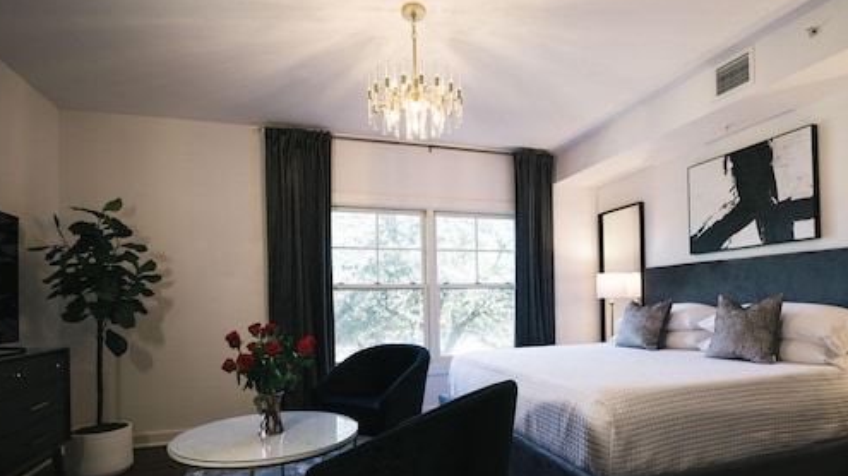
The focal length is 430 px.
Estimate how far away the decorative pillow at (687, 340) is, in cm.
324.0
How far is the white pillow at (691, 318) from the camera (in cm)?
333.8
